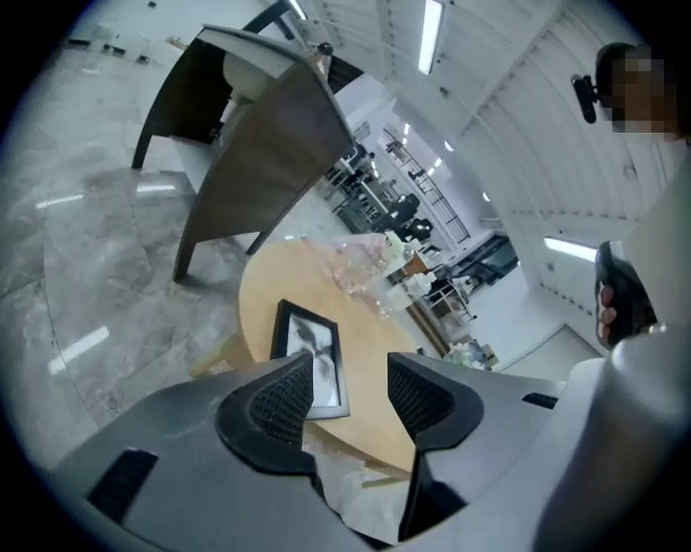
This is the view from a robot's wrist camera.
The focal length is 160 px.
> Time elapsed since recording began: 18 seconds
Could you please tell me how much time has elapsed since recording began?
18 seconds have elapsed since recording began.
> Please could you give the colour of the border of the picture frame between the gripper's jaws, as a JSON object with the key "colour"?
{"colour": "black"}
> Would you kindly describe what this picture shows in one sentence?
A fisheye view from above a gripper shows a round wooden table with a black-framed picture and some clear plastic items on it, a dark brown piece of furniture nearby, and a large room with a white ceiling and a shiny tiled floor.
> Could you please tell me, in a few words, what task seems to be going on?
Reaching for a picture frame
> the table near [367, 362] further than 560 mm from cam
No
